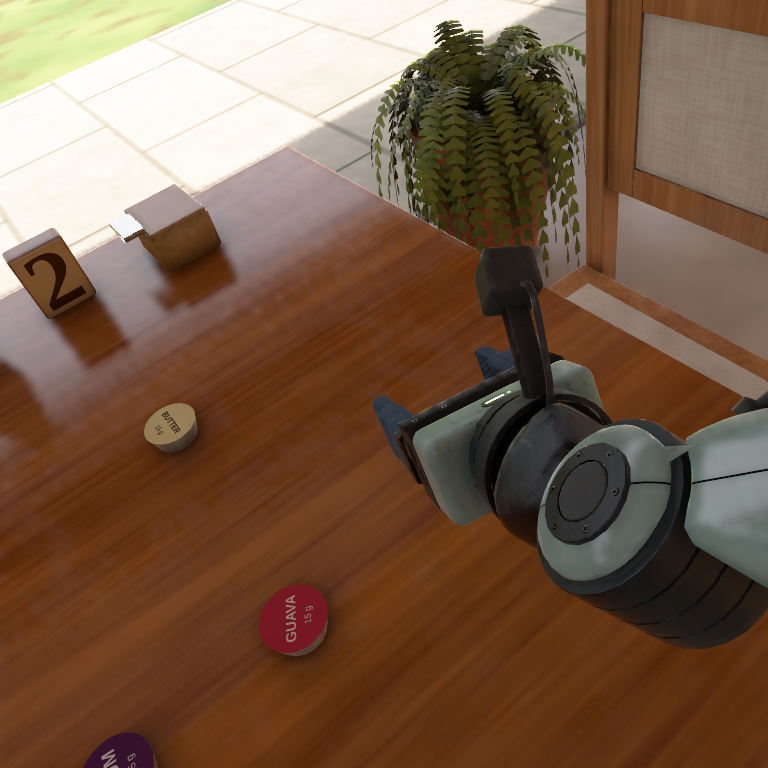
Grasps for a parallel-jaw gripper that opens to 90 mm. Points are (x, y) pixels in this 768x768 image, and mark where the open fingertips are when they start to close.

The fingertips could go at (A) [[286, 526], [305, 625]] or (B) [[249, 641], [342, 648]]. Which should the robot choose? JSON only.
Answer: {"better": "B", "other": "finger_hits_object"}

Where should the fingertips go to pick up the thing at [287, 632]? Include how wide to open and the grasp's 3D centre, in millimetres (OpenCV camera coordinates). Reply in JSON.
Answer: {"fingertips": [[255, 660], [341, 594]], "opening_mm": 67, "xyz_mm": [-55, 156, 447]}

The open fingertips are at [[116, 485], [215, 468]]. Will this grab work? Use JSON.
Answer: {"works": false, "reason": "misses"}

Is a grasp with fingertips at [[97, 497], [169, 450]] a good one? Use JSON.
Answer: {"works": false, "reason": "finger_hits_object"}

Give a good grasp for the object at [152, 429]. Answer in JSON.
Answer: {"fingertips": [[141, 454], [209, 412]]}

